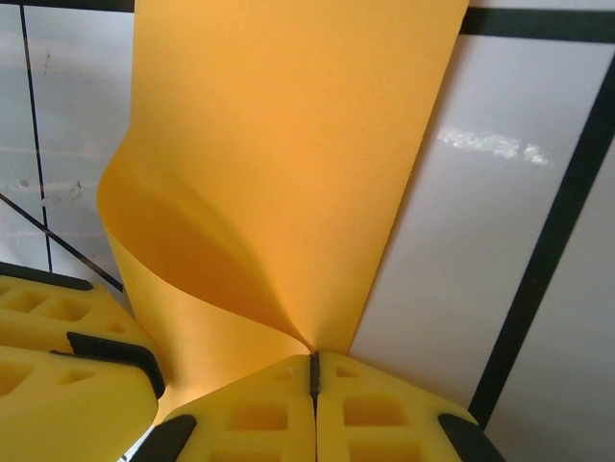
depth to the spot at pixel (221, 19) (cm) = 9.0
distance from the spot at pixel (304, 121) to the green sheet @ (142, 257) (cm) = green sheet not visible
